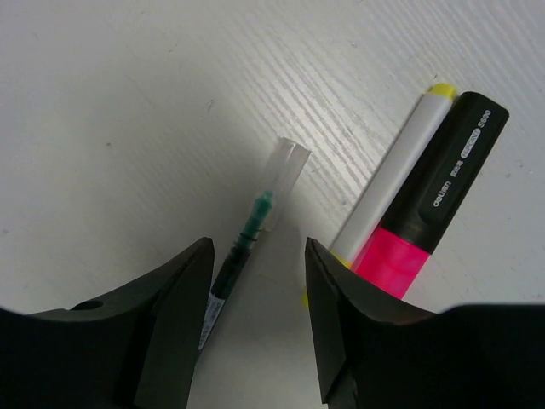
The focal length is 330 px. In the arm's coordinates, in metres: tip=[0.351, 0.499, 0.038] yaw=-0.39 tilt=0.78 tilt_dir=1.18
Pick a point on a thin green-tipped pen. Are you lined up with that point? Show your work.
Thin green-tipped pen: pixel (246, 239)
Going straight down, the gripper lands at: (259, 241)
Error right in the picture ≈ -0.007 m
Error up in the picture ≈ 0.000 m
Picture right, in the arm's axes = (cos(yaw), sin(yaw)) = (cos(-0.39), sin(-0.39)) = (0.925, -0.380)
Picture up, in the arm's axes = (-sin(yaw), cos(yaw)) = (0.380, 0.925)
Move = error right · picture right + error up · picture up = -0.007 · (0.925, -0.380) + 0.000 · (0.380, 0.925) = (-0.006, 0.003) m
Target = tip + move = (0.351, 0.499) + (-0.006, 0.003) = (0.345, 0.502) m
Length of the move = √((-0.006)² + 0.003²) = 0.007 m
Lined up (within 0.02 m)? 0.007 < 0.02, so yes
